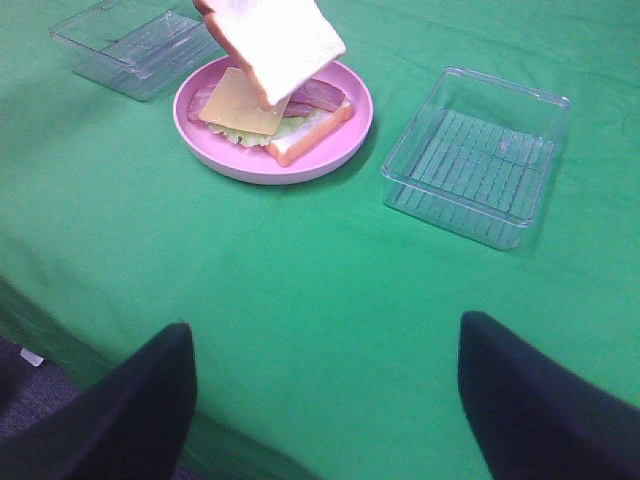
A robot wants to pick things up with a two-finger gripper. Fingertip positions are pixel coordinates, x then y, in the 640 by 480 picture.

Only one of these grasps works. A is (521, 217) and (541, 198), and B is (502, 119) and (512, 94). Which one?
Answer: B

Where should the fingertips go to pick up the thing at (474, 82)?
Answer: [[400, 130], [424, 139]]

